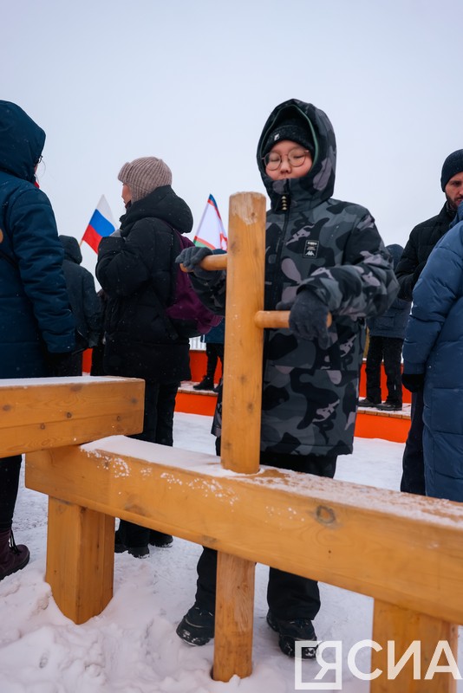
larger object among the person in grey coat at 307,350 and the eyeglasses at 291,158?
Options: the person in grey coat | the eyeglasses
the person in grey coat
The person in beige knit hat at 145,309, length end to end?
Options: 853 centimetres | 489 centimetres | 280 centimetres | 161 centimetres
161 centimetres
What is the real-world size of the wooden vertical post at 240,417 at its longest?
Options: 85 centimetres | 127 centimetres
127 centimetres
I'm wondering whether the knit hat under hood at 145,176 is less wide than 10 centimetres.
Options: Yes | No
No
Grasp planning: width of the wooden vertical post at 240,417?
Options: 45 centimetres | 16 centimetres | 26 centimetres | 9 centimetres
9 centimetres
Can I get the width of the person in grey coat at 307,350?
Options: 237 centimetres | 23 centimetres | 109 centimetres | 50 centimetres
50 centimetres
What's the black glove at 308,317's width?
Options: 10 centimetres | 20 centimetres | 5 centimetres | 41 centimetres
10 centimetres
